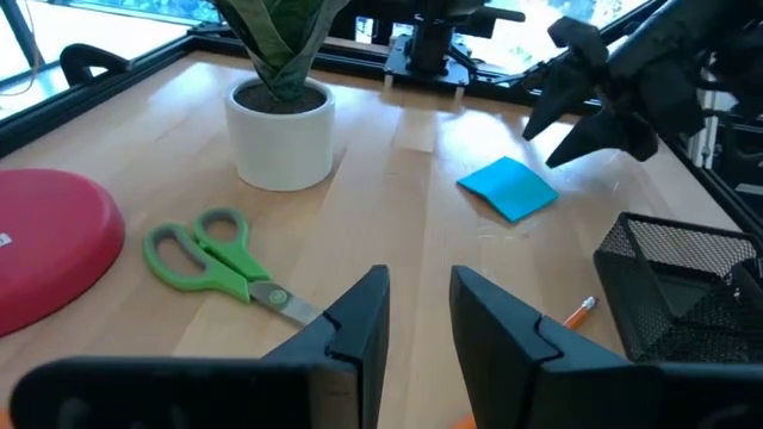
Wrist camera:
How far in front of the tool tip does the white-potted plant at pixel column 279, row 103 sit along the approach axis, ignoring sideways offset? Tell me briefly.
Approx. 10.0 in.
Give the along-axis distance from the fingertip plane to the orange pencil at pixel column 576, row 319. Tell me briefly.
Something like 5.5 in.
Along the tool's pointing axis, how far past the tip is the scissors at pixel column 234, row 274? Tell me briefly.
About 5.5 in, forward only.
Could you tell me the side and height adjustment to line the gripper up with the white-potted plant at pixel column 279, row 103? Answer in a sentence.
The offset is 4.1 in to the left and 1.4 in up.
Must the end effector translate rightward to align with the scissors at pixel column 234, row 274?
Nope
Across and up/down, how far is the orange pencil at pixel column 576, row 319 from where the TCP is pointing? Reply in plain English.
Needs 5.0 in to the right and 4.3 in down to point at the orange pencil at pixel column 576, row 319.
